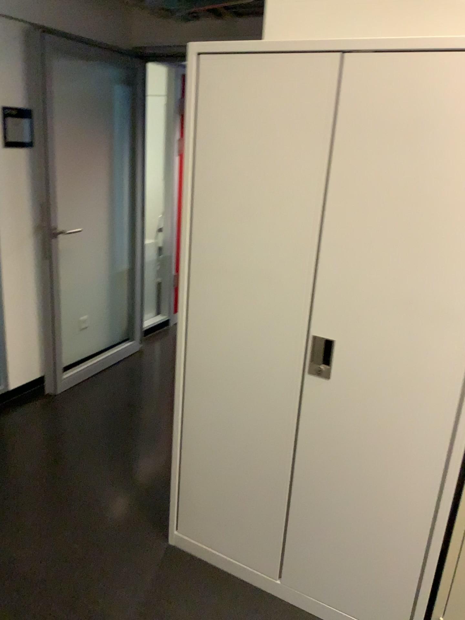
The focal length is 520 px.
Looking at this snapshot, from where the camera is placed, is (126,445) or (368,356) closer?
(368,356)

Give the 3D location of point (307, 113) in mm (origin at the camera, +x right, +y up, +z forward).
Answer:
(218, 542, 1479)

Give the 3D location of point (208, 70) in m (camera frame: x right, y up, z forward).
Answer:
(-0.07, 0.73, 1.61)

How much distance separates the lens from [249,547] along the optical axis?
77.9 inches

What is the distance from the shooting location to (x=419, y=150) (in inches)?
53.1

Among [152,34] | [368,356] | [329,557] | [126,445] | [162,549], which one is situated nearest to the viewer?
[368,356]

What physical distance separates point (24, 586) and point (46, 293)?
1706 millimetres

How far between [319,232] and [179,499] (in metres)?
1.26

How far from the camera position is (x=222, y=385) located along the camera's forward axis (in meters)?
1.86

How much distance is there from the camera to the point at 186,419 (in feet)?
6.42

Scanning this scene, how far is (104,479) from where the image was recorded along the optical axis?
2473mm

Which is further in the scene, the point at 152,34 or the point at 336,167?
the point at 152,34

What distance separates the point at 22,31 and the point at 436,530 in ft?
9.59

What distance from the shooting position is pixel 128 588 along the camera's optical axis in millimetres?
1899

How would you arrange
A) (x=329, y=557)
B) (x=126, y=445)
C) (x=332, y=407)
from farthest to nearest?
(x=126, y=445) > (x=329, y=557) > (x=332, y=407)

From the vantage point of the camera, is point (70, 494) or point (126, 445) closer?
point (70, 494)

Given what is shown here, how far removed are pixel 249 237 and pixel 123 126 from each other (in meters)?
2.29

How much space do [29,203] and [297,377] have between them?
208cm

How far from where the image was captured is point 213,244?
5.71ft

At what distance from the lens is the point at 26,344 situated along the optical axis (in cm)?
321

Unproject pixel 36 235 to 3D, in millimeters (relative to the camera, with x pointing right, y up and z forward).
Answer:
(-1152, 403, 3047)

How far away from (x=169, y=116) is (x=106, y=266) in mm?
1396

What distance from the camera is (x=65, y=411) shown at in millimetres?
3035
